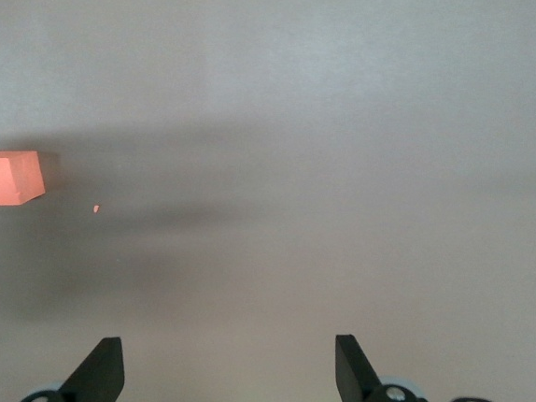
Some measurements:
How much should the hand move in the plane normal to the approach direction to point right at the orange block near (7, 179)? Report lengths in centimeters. It's 30.0 cm to the left and 6.3 cm up in the gripper's frame.
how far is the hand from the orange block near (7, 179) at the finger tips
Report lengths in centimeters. 43.2 cm, roughly.
